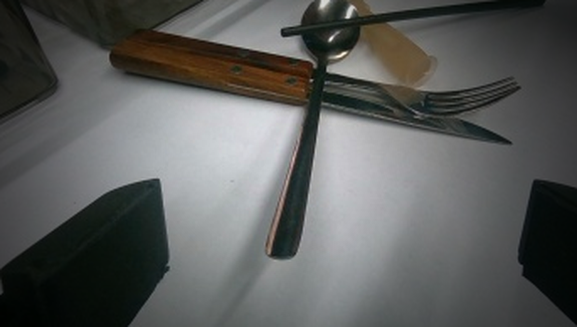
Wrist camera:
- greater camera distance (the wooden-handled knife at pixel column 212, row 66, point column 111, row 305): wooden-handled knife at pixel column 212, row 66
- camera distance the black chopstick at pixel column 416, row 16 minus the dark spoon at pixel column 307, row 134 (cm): 7.5
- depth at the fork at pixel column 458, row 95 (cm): 19.8
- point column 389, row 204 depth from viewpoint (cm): 15.5
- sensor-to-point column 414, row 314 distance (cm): 12.7
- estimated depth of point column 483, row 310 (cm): 12.9
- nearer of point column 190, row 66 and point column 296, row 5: point column 190, row 66
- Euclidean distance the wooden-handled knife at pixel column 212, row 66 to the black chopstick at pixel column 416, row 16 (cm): 13.8
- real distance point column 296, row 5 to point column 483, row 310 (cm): 21.3
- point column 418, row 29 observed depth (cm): 24.5
